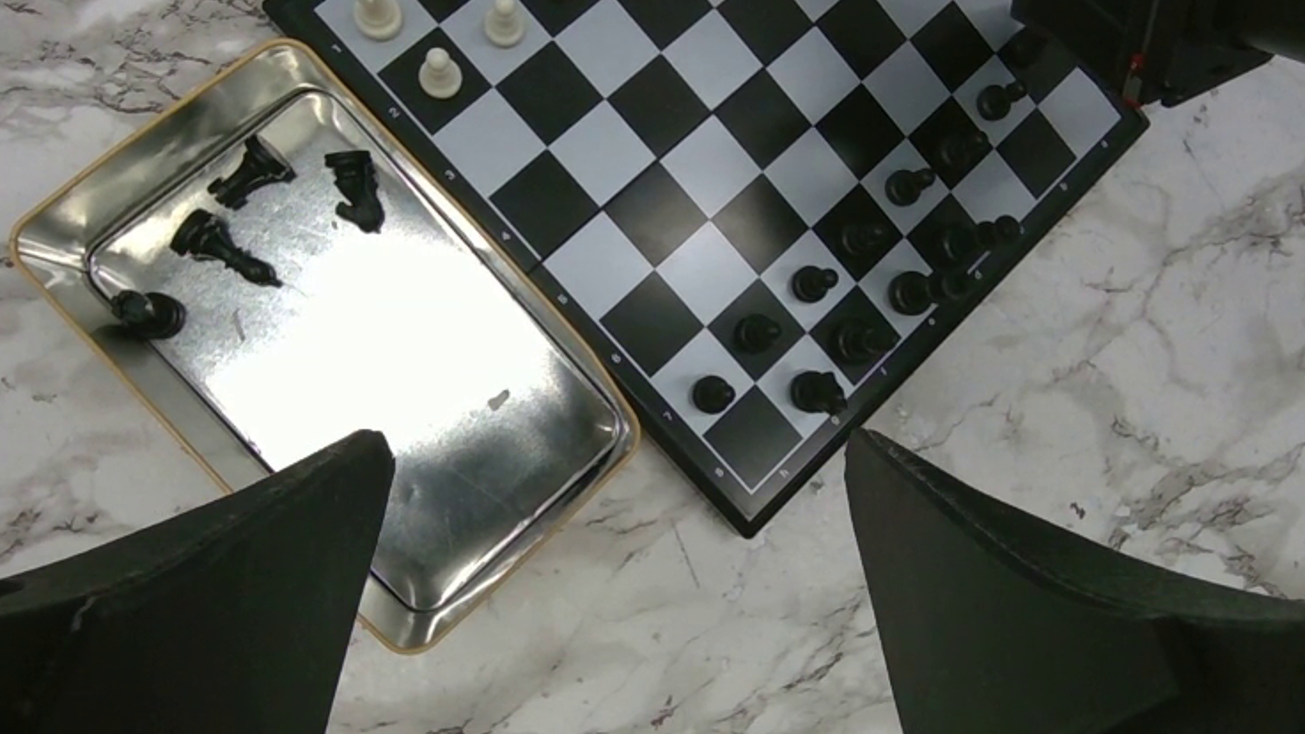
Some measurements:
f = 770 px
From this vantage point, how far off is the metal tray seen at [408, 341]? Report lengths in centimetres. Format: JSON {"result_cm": 30.6}
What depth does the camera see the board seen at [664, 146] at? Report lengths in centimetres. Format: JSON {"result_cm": 31.6}
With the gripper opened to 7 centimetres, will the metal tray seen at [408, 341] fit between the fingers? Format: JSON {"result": false}
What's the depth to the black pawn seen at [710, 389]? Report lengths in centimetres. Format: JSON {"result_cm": 31.2}
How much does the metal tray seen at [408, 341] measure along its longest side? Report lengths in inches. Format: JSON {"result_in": 8.0}
